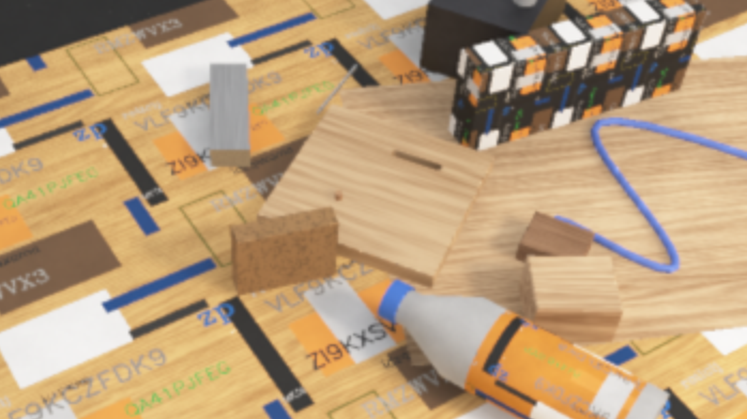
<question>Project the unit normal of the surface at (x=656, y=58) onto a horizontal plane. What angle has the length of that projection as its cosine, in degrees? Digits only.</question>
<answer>0</answer>
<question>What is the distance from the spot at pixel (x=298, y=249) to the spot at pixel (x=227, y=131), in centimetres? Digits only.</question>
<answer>16.1</answer>
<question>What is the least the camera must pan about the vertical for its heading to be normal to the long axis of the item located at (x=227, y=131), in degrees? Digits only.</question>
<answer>85</answer>
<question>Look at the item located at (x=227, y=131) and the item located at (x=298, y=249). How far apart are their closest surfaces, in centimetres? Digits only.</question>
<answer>11.6</answer>
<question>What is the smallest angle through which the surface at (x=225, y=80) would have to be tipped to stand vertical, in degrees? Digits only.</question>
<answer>90</answer>
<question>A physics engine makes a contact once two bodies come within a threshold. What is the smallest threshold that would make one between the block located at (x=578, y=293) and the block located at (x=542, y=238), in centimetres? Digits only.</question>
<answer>0.6</answer>
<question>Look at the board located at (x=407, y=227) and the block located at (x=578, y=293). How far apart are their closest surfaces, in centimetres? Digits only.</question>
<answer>6.0</answer>
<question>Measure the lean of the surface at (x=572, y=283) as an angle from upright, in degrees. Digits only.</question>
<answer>90</answer>
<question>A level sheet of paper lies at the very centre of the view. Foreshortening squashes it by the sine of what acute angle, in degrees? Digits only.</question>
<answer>46</answer>
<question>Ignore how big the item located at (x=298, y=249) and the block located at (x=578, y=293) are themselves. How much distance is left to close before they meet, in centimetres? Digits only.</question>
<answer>14.1</answer>
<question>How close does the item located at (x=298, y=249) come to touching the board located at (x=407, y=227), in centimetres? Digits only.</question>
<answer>0.7</answer>
